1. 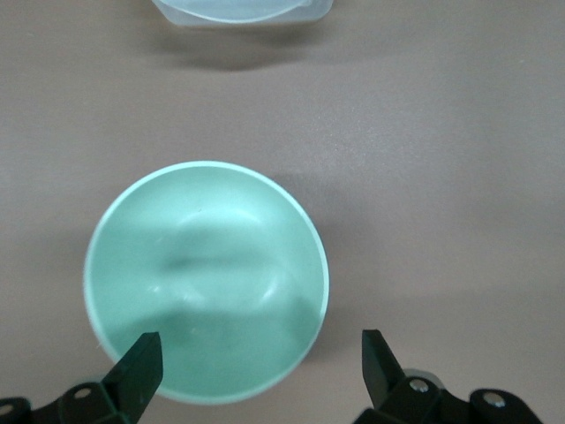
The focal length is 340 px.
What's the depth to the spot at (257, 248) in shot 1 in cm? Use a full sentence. The depth of the spot at (257, 248) in shot 1 is 22.7 cm.
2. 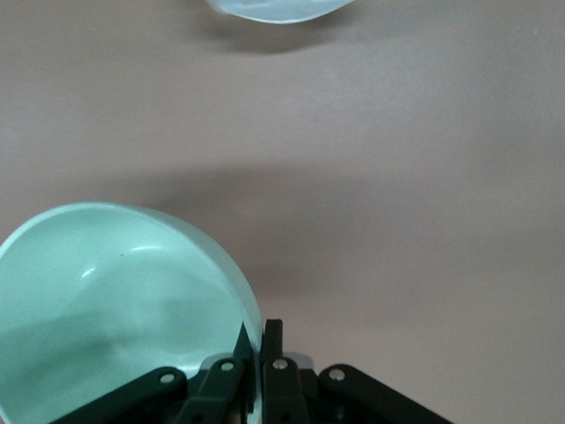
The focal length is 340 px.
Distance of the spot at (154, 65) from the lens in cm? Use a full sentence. The z-distance from the camera to the spot at (154, 65) is 26.3 cm.
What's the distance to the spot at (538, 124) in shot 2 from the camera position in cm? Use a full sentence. Judging by eye, the spot at (538, 124) in shot 2 is 26.4 cm from the camera.
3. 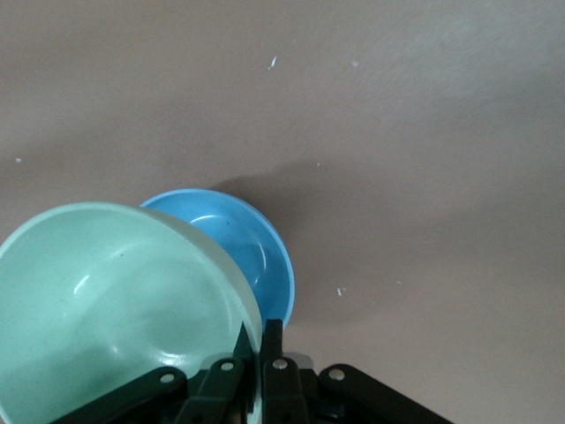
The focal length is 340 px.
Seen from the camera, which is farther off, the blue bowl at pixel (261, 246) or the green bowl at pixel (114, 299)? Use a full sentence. Ranking the blue bowl at pixel (261, 246) and the green bowl at pixel (114, 299) by depth, the farther comes out as the blue bowl.
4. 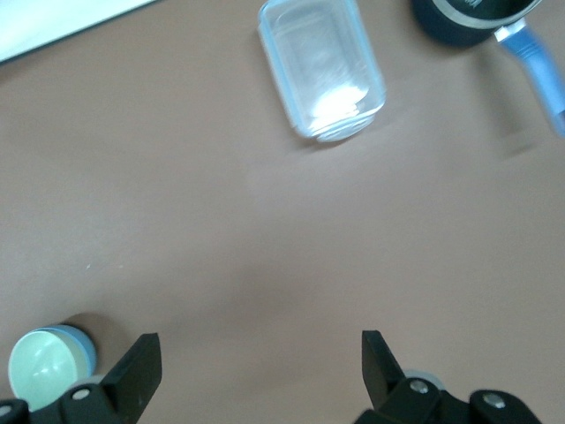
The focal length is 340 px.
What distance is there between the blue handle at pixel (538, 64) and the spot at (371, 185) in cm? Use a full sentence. The distance separating the blue handle at pixel (538, 64) and the spot at (371, 185) is roughly 27.2 cm.
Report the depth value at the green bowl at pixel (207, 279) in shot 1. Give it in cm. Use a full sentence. The camera sees the green bowl at pixel (207, 279) in shot 1 at a depth of 22.8 cm.
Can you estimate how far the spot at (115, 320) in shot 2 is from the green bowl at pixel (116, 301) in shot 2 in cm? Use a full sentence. The actual distance between the green bowl at pixel (116, 301) in shot 2 and the spot at (115, 320) in shot 2 is close to 1.1 cm.
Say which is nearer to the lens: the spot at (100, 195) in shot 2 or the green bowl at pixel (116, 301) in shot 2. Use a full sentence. Out of the spot at (100, 195) in shot 2 and the green bowl at pixel (116, 301) in shot 2, closest to the camera is the green bowl at pixel (116, 301) in shot 2.
